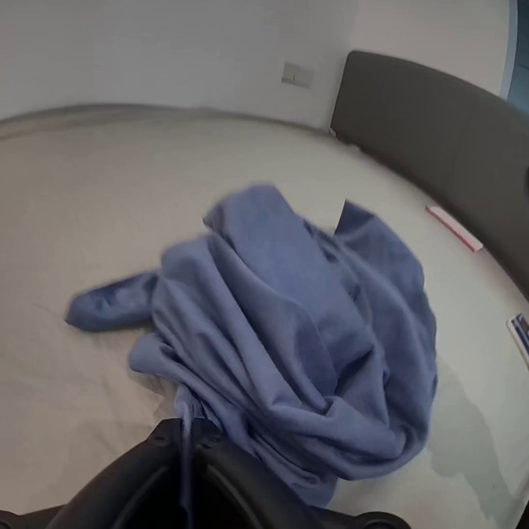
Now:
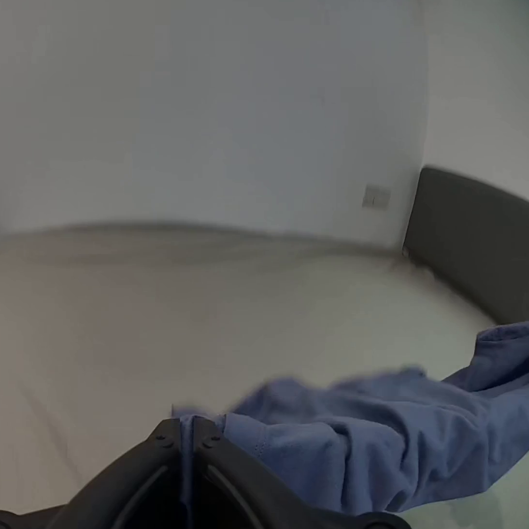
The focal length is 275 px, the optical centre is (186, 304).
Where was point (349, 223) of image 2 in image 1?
[268, 99]
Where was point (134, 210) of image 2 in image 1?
[45, 99]
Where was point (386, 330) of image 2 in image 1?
[278, 159]
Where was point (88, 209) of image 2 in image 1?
[3, 105]
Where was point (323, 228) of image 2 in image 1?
[239, 103]
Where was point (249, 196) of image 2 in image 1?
[158, 73]
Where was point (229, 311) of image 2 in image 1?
[107, 144]
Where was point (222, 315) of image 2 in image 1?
[99, 146]
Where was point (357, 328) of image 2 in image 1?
[242, 152]
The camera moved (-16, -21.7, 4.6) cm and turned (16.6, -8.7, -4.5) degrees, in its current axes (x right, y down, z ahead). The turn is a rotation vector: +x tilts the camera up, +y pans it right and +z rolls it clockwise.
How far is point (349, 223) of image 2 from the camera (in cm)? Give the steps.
In image 1: (268, 99)
Lens distortion: too large to triangulate
Depth ≈ 113.0 cm
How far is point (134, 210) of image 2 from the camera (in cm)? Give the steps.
In image 1: (45, 99)
Lens distortion: too large to triangulate
Depth ≈ 106.0 cm
